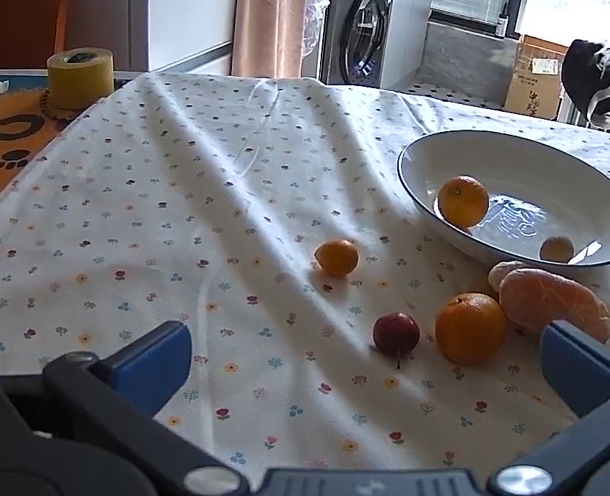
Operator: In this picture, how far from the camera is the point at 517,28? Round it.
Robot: 2.62 m.
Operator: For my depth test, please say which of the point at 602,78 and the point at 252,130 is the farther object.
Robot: The point at 602,78.
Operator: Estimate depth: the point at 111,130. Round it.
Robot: 0.49 m.
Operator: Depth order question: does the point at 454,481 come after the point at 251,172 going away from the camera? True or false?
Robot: False.
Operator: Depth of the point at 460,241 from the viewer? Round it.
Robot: 0.35 m.
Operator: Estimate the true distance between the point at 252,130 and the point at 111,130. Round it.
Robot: 0.14 m.
